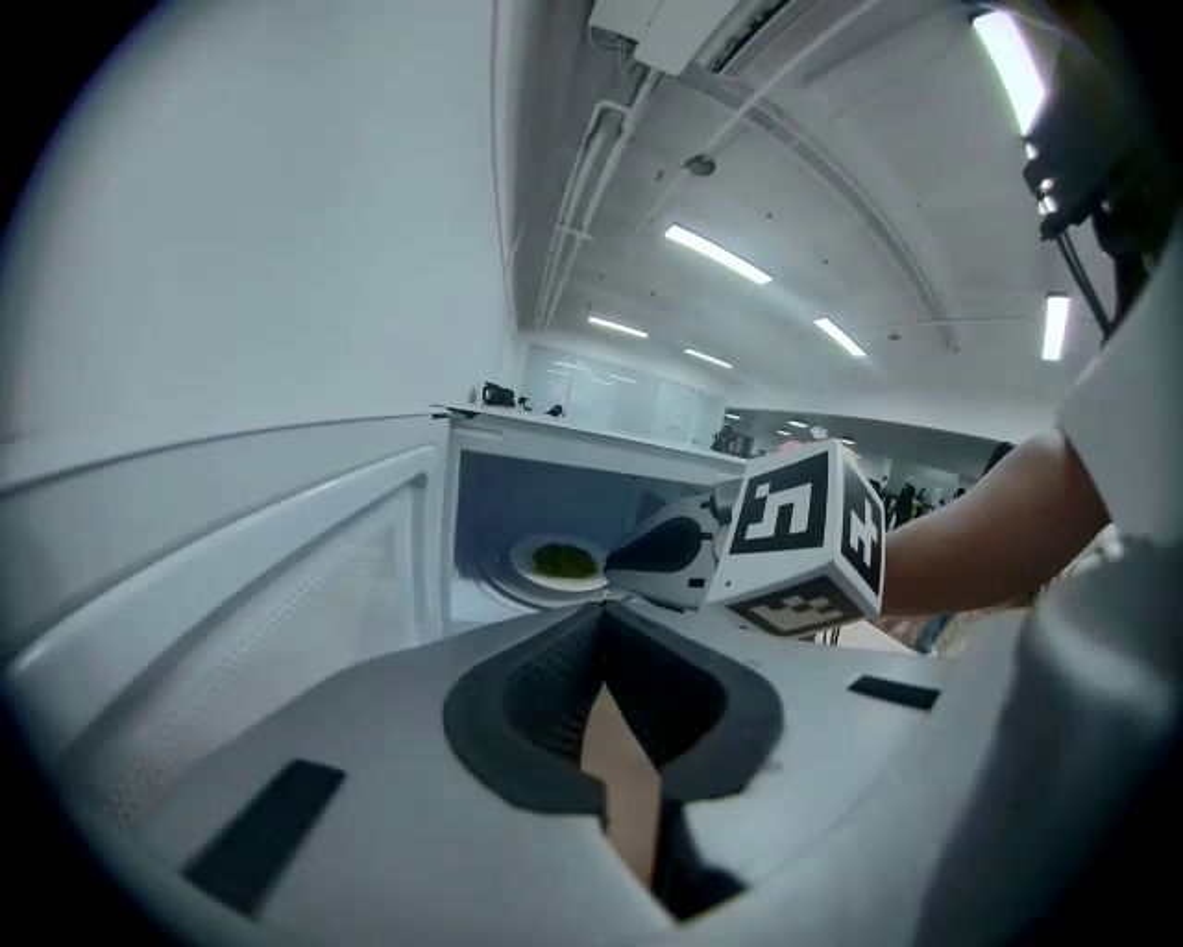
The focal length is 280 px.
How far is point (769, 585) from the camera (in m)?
0.10
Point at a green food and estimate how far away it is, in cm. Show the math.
Location: (561, 561)
Endpoints: (535, 561), (594, 561)
Apparent size = 594 − 535 = 59 px
Actual size ≈ 8.8 cm
Depth = focal length × actual size ÷ apparent size = 280 × 8.8 ÷ 59 = 41.8 cm
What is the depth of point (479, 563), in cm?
35.7
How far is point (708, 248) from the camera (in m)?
2.06
